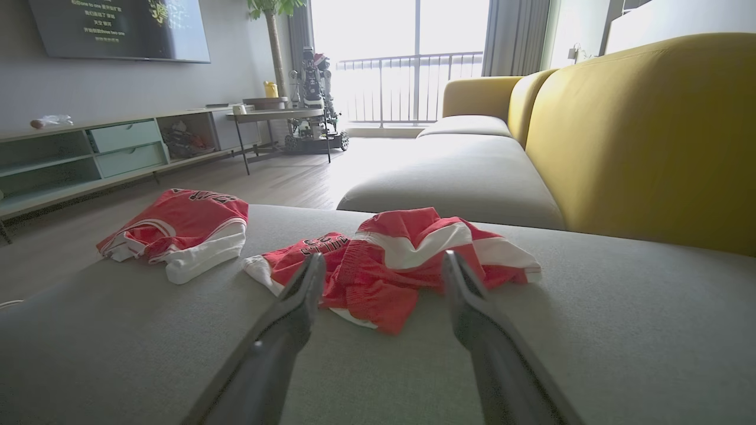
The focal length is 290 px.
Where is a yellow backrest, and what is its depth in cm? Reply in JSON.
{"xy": [641, 149], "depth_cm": 49.9}
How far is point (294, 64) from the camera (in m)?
3.854
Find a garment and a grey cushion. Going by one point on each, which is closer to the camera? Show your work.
Garment: pixel (381, 263), depth ≈ 29.0 cm
Grey cushion: pixel (468, 176), depth ≈ 81.1 cm
Comparison: 29.0 < 81.1
Answer: garment
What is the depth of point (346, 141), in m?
3.351
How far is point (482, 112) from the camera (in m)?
2.667
